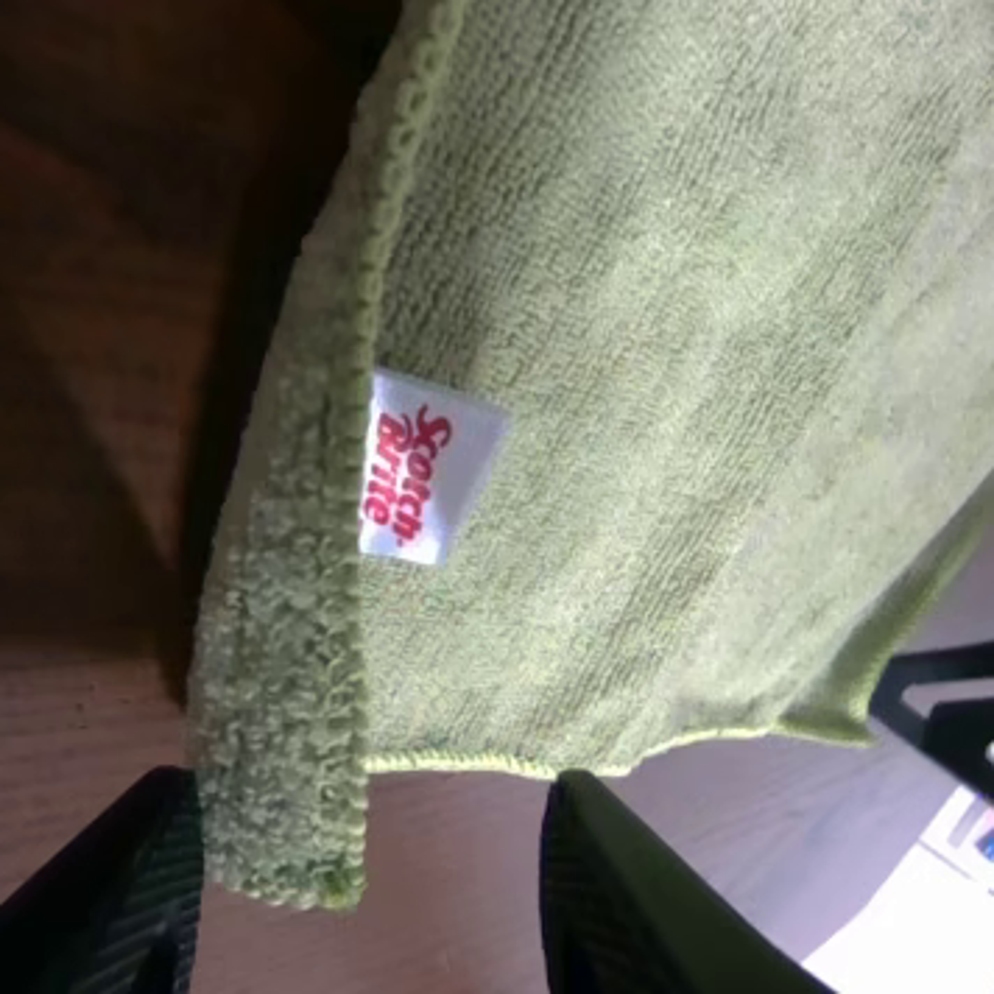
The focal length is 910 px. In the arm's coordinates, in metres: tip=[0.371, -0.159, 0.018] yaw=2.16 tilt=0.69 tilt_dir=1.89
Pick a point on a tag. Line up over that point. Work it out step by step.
Tag: pixel (434, 425)
Where the gripper would land: (206, 647)
Error right in the picture ~ 0.032 m
Error up in the picture ~ 0.024 m
Picture right, in the arm's axes = (cos(yaw), sin(yaw)) = (cos(2.16), sin(2.16)) = (-0.556, 0.831)
Picture up, in the arm's axes = (-sin(yaw), cos(yaw)) = (-0.831, -0.556)
Move = error right * picture right + error up * picture up = 0.032 * (-0.556, 0.831) + 0.024 * (-0.831, -0.556) = (-0.038, 0.013) m
New position = tip + move = (0.371, -0.159) + (-0.038, 0.013) = (0.333, -0.146) m
Distance to move = sqrt((-0.038)**2 + 0.013**2) = 0.040 m
Lined up before moving (within 0.02 m)? 0.040 >= 0.02, so no
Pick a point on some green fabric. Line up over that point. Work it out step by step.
Green fabric: pixel (777, 227)
Where the gripper would land: (206, 647)
Error right in the picture ~ 0.103 m
Error up in the picture ~ 0.034 m
Picture right, in the arm's axes = (cos(yaw), sin(yaw)) = (cos(2.16), sin(2.16)) = (-0.556, 0.831)
Picture up, in the arm's axes = (-sin(yaw), cos(yaw)) = (-0.831, -0.556)
Move = error right * picture right + error up * picture up = 0.103 * (-0.556, 0.831) + 0.034 * (-0.831, -0.556) = (-0.086, 0.067) m
New position = tip + move = (0.371, -0.159) + (-0.086, 0.067) = (0.285, -0.092) m
Distance to move = sqrt((-0.086)**2 + 0.067**2) = 0.109 m
Lined up before moving (within 0.02 m)? 0.109 >= 0.02, so no
